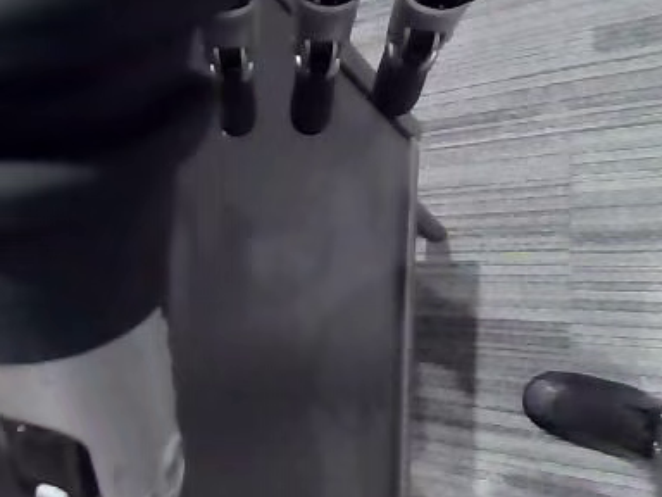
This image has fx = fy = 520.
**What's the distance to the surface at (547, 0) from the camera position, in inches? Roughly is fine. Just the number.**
28

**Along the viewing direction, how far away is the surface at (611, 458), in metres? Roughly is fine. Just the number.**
0.59

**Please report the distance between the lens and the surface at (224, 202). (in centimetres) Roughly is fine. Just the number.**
21

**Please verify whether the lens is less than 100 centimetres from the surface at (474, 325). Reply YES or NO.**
YES

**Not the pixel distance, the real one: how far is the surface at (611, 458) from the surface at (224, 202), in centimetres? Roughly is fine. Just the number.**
55

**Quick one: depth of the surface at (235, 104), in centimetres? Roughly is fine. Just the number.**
17

